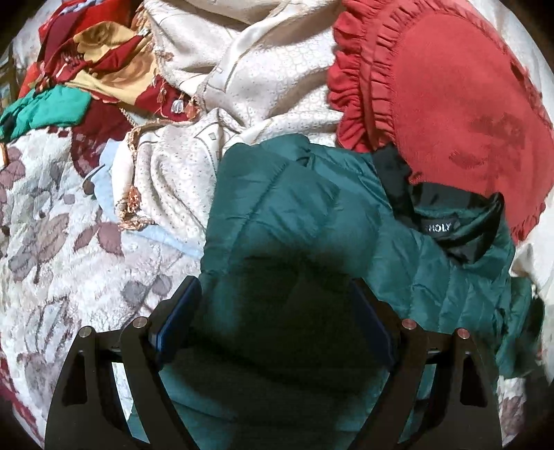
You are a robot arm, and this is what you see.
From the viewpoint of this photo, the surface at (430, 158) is 16.5 cm away.
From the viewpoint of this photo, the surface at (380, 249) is 15.7 cm away.
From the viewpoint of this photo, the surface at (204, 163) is 19.2 cm away.
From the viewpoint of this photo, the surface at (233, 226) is 15.4 cm away.
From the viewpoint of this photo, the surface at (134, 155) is 18.3 cm away.
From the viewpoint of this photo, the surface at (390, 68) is 13.6 cm away.
